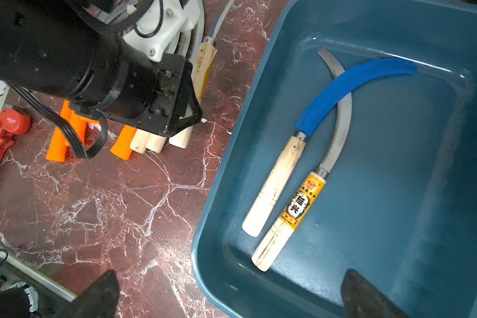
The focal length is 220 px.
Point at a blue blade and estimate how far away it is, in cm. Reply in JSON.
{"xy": [380, 67], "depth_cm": 28.2}
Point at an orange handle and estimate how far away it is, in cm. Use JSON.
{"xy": [122, 150], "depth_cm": 34.5}
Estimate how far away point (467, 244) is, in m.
0.20
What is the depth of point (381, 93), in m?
0.29
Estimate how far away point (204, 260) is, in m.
0.26
